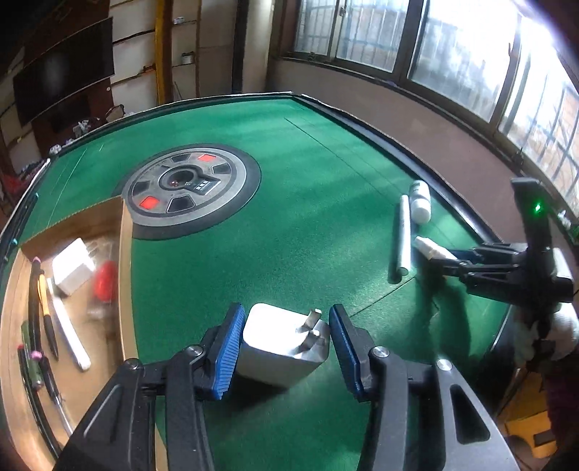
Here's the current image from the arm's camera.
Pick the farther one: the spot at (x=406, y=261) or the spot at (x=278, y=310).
The spot at (x=406, y=261)

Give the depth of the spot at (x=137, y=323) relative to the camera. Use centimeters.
15.5 centimeters

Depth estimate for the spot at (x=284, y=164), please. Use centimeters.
32.8 centimeters

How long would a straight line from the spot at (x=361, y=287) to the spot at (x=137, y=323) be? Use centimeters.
21.0 centimeters

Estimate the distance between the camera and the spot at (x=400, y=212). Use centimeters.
27.1 centimeters

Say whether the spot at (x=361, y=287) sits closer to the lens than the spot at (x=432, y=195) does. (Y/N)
Y

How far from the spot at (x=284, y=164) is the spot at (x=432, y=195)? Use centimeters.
27.5 centimeters

